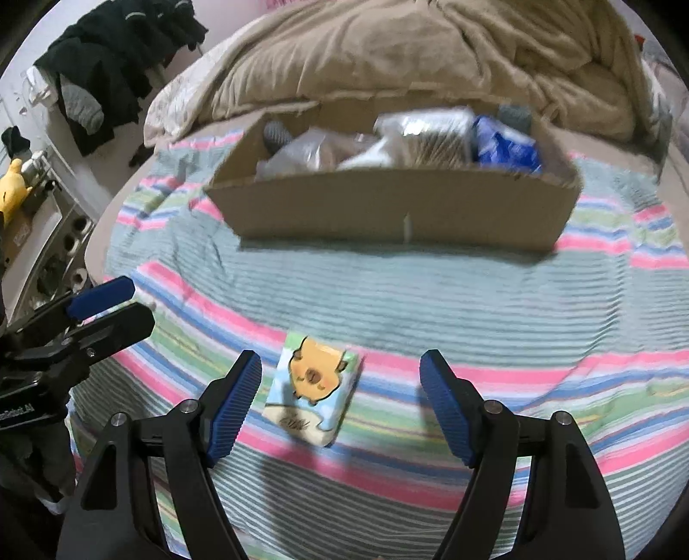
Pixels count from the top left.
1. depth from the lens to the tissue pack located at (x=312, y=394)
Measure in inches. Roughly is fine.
Estimated at 6 in.
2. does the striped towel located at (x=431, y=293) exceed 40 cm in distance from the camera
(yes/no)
No.
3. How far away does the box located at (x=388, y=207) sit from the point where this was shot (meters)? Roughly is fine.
The box located at (x=388, y=207) sits about 0.15 m away.
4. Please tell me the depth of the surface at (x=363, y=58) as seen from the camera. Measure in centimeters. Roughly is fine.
Close to 33 cm.
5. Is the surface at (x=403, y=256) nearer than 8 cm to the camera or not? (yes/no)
No.
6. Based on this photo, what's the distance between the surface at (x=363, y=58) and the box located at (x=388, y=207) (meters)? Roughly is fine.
About 0.37 m, straight-line.
